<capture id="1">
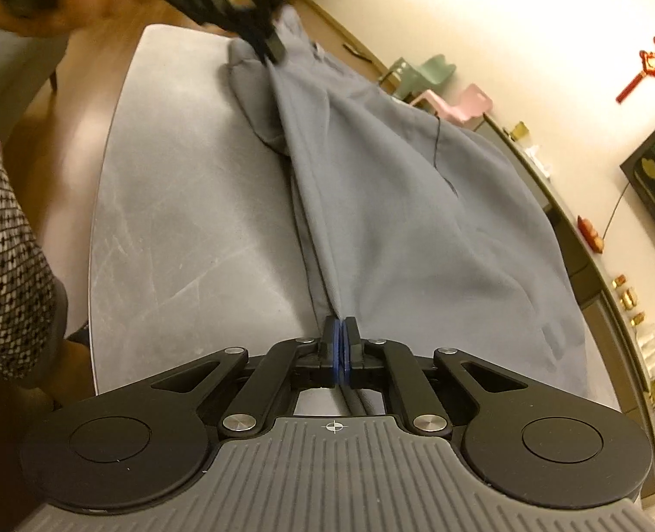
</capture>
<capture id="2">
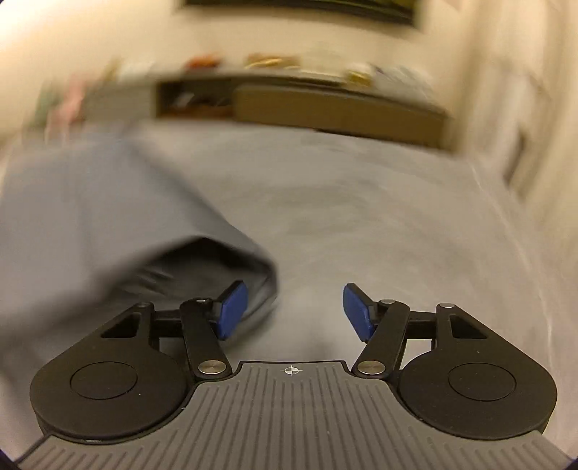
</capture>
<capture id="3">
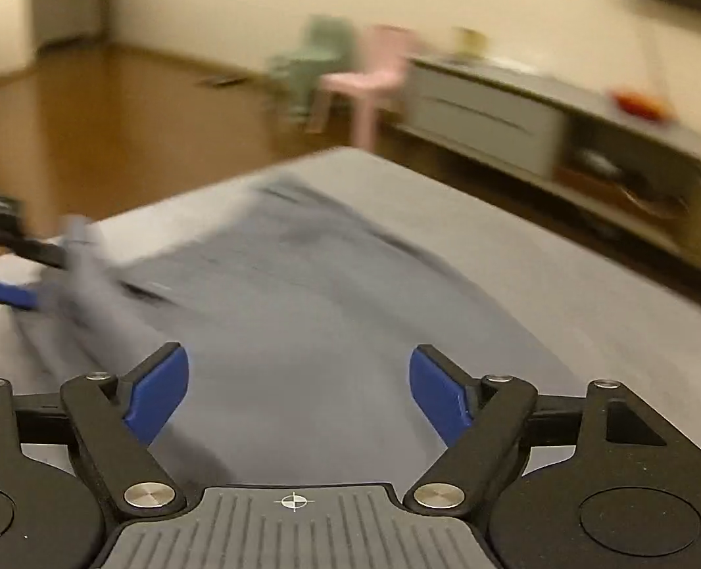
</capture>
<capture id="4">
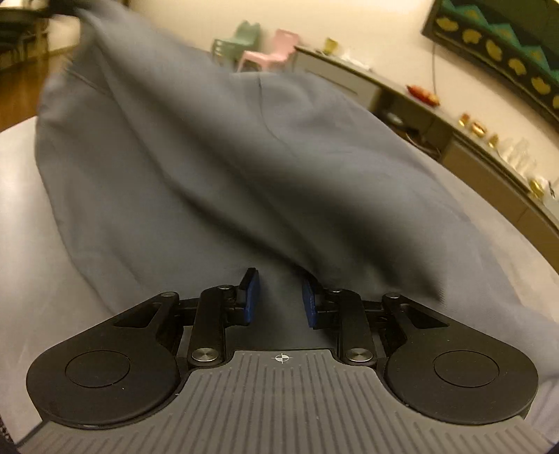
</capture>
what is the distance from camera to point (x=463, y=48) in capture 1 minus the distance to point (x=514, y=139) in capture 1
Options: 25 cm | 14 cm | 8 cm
25 cm
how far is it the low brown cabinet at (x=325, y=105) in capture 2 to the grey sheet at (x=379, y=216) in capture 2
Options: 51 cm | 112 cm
112 cm
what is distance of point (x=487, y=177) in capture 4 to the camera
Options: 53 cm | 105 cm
105 cm
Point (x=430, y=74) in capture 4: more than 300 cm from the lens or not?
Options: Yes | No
No
